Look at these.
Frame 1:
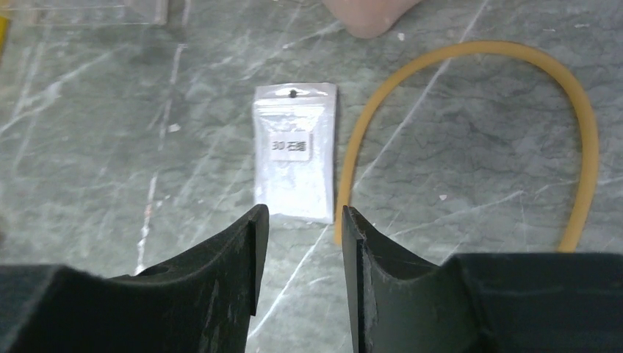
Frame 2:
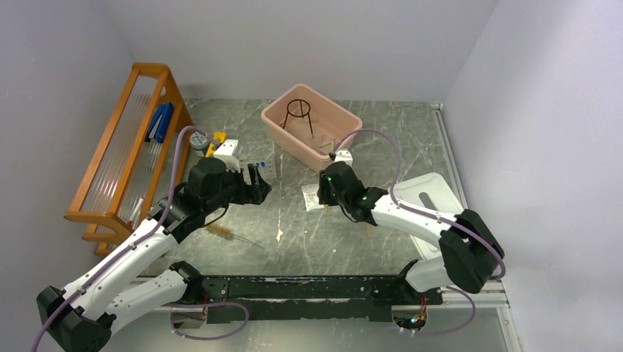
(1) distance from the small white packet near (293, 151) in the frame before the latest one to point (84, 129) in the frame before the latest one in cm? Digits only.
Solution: 18.3
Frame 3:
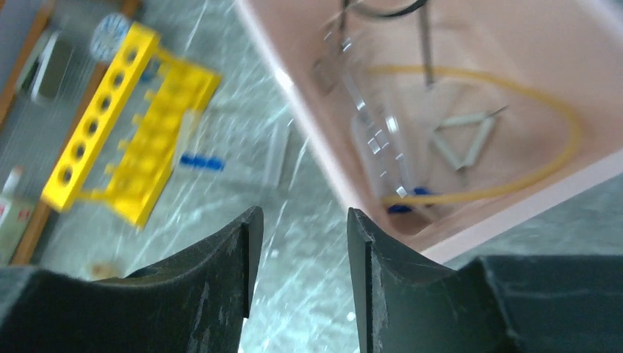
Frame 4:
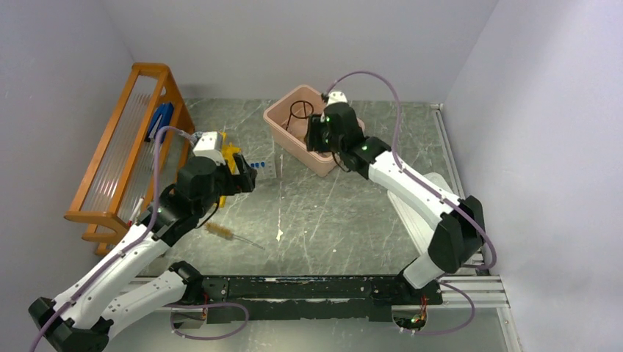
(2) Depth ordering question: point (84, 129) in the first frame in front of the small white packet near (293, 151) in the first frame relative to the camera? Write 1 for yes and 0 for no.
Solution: 0
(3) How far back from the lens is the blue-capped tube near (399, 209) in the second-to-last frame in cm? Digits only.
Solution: 34.5
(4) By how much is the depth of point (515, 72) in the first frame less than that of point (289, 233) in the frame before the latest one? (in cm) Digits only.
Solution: 18.7
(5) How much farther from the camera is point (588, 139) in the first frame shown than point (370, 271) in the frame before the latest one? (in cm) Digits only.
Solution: 10.1
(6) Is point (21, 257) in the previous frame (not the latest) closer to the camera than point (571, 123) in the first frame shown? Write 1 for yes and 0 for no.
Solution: 0
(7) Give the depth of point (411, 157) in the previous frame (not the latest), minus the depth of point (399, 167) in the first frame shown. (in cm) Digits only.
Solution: 14.3
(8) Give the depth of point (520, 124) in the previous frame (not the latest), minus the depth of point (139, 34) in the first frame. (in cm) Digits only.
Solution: 8.1
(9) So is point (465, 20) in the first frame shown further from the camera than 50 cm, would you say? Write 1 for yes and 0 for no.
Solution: 0
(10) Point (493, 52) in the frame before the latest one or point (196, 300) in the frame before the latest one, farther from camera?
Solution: point (493, 52) in the frame before the latest one
